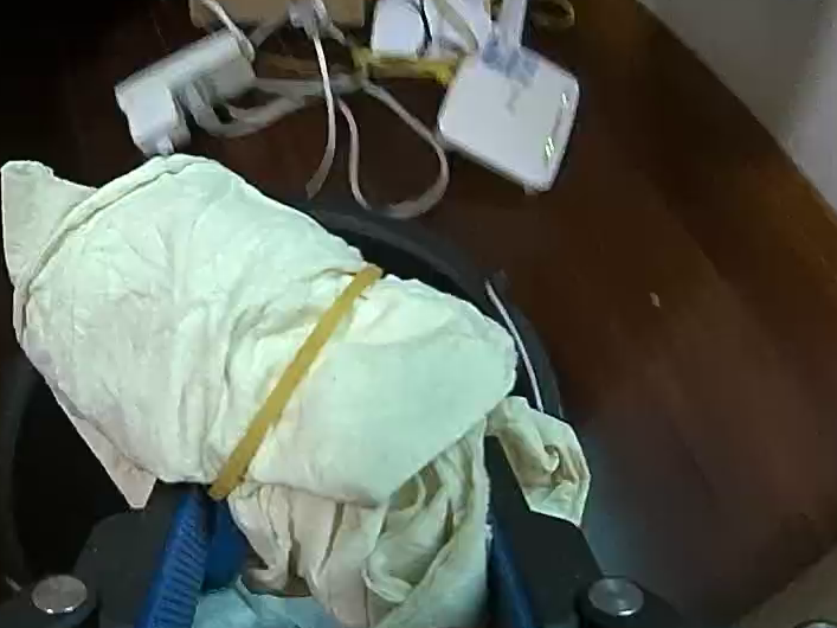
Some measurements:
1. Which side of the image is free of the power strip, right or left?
right
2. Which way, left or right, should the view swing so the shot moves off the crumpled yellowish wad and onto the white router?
right
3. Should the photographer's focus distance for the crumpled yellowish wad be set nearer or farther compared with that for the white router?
nearer
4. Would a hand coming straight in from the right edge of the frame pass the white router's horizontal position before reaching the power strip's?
yes
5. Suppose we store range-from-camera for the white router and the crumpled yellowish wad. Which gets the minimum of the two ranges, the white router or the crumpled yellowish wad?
the crumpled yellowish wad
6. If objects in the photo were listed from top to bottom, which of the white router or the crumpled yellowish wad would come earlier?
the white router
